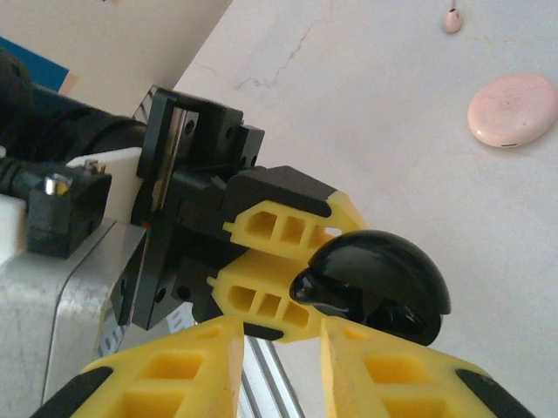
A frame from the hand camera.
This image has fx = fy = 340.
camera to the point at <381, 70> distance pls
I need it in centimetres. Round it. 31 centimetres, roughly.
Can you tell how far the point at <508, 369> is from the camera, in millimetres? About 201 millimetres from the camera.
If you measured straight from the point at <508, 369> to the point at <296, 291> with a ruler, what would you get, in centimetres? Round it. It comes to 17 centimetres.
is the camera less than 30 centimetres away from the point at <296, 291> yes
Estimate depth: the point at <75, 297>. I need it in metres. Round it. Roughly 0.07 metres from the viewpoint.
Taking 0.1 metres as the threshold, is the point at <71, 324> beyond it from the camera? no
